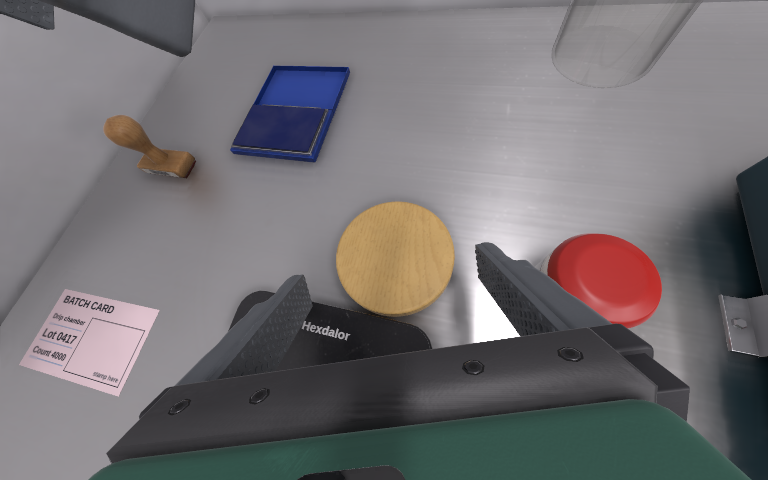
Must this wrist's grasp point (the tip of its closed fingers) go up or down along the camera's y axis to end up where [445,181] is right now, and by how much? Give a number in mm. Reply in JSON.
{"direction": "up", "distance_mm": 82}

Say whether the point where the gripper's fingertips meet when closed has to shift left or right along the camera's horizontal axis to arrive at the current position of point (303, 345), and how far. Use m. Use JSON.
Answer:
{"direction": "left", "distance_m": 0.068}

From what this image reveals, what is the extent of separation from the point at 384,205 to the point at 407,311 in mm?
95

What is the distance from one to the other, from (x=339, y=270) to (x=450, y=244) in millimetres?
94

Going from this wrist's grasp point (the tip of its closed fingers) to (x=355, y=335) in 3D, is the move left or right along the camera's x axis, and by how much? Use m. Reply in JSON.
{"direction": "left", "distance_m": 0.026}

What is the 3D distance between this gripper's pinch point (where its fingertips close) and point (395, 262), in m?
0.05

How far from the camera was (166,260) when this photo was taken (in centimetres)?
29.8

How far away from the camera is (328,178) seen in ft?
1.01

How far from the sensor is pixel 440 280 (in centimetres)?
22.0

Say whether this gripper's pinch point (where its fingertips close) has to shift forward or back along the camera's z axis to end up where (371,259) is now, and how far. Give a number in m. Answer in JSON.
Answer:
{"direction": "forward", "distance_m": 0.051}

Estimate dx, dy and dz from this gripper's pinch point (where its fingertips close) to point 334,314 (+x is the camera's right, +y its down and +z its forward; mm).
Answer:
(-44, 37, 46)

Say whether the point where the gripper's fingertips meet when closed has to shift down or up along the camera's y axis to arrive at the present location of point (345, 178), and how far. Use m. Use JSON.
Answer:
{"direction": "up", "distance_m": 0.090}

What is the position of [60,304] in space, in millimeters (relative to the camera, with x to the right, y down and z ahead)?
(-339, 68, 296)

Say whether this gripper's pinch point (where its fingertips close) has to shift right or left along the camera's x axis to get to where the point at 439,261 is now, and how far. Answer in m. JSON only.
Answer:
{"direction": "right", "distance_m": 0.040}

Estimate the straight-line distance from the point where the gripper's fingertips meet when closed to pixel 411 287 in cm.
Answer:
4.3

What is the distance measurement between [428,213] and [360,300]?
0.09 m

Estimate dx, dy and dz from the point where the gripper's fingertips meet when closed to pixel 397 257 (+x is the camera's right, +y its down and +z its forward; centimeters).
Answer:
(0.7, -0.9, 4.9)

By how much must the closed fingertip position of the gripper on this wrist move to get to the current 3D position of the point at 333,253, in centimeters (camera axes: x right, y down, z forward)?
(-5.3, -1.1, 8.7)

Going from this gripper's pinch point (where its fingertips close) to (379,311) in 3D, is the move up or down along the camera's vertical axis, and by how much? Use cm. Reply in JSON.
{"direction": "down", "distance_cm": 3.2}

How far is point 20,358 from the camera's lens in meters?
0.28
